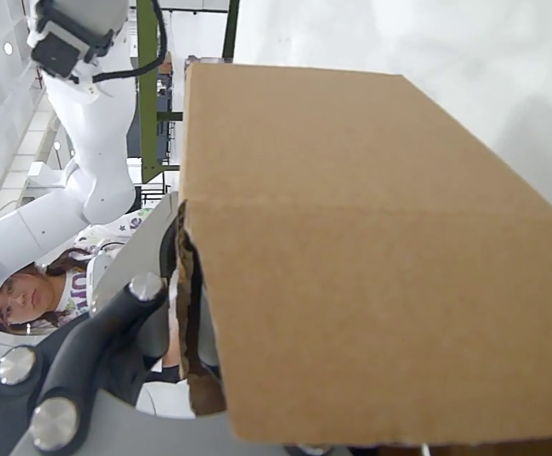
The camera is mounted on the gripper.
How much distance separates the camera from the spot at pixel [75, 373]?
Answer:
It's about 2.4 inches away.
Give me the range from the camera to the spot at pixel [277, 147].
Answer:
Around 3.2 inches.
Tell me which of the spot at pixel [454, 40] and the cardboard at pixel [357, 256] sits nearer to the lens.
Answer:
The cardboard at pixel [357, 256] sits closer.
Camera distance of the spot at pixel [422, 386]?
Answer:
The spot at pixel [422, 386] sits about 2.3 inches away.
